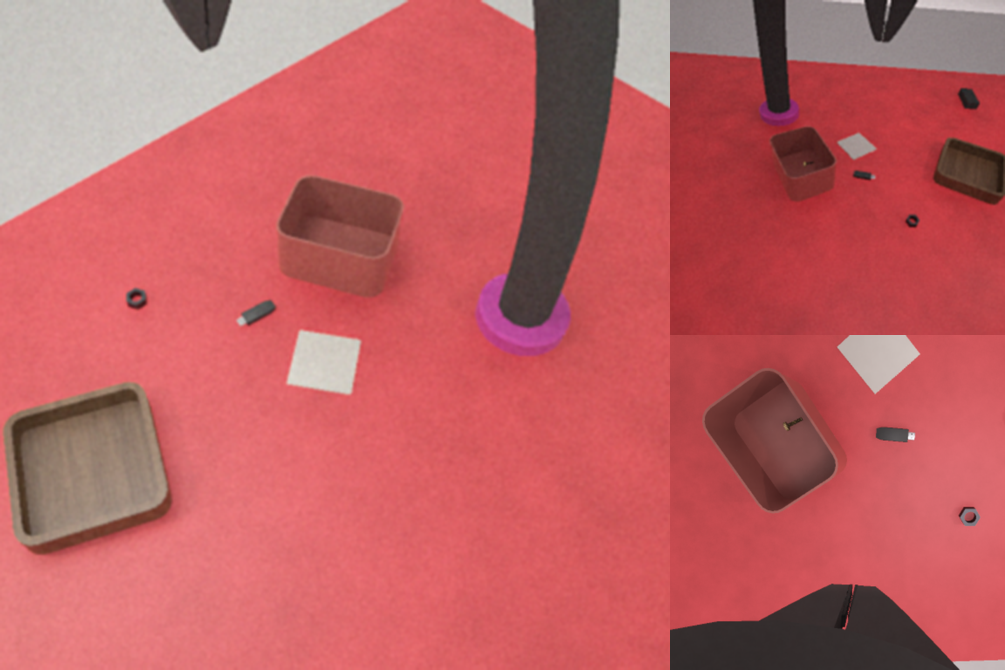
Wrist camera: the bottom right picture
Move the jaws to point at the bolt: how far each way in mm? -> 94 mm left and 49 mm up
Move the jaws to point at the plug: how far each way in mm? -> 15 mm right and 37 mm up
Move the jaws to point at the bin at [768, 444]: how far each way in mm? -> 121 mm left and 27 mm up
